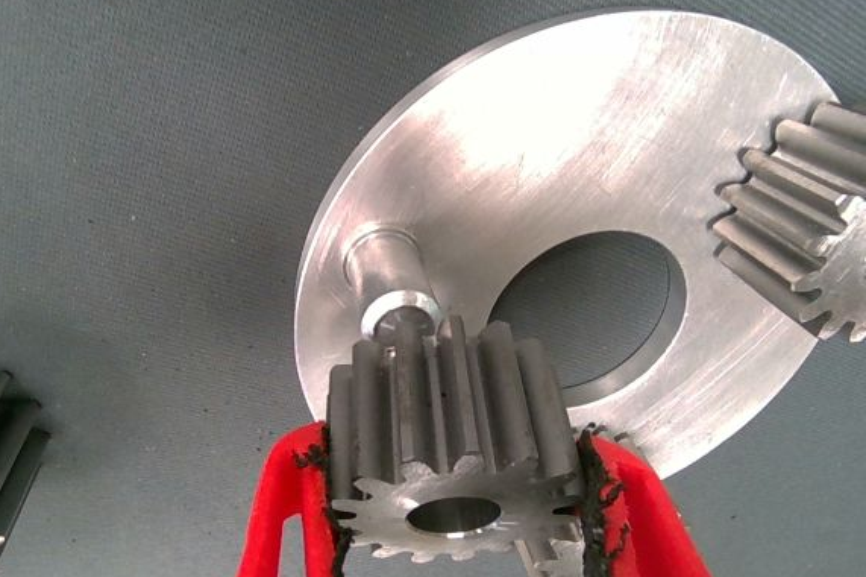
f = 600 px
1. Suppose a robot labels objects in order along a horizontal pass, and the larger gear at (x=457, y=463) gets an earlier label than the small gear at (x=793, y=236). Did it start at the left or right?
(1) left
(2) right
(1)
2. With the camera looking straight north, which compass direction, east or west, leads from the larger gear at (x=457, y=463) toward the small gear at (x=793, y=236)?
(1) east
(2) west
(1)
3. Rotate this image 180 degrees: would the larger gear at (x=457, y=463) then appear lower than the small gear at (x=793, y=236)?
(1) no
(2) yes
(1)
